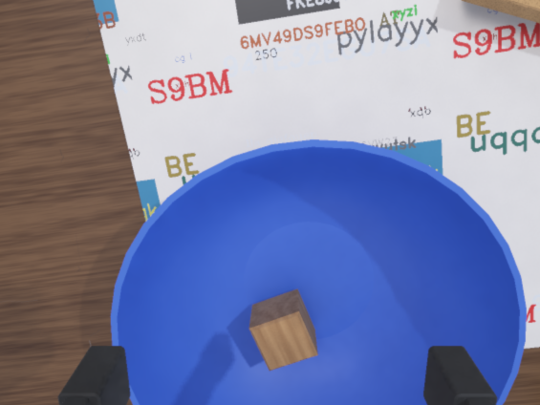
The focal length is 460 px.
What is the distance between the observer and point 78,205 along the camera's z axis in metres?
0.27

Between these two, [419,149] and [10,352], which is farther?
[10,352]

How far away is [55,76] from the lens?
9.86 inches

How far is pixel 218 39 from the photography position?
24.1 centimetres

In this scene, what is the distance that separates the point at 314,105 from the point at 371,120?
32 millimetres

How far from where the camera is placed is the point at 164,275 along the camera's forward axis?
242mm

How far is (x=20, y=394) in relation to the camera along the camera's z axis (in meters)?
0.31

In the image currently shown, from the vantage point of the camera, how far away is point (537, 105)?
245 millimetres

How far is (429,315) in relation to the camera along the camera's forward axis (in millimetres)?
259

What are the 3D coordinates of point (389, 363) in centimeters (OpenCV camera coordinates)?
(7.1, 9.6, 27.1)

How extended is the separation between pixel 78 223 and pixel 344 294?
16.5 centimetres

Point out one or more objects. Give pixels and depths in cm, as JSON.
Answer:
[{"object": "bowl", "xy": [356, 280], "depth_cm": 27.2}, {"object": "cube", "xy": [283, 330], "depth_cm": 24.8}]

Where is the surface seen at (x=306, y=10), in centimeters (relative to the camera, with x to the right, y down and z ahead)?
(1.9, -9.8, 23.5)

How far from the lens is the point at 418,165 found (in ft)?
0.61

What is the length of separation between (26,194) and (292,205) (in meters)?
0.16

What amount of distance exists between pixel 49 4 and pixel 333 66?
15.2 cm

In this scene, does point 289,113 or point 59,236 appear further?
point 59,236
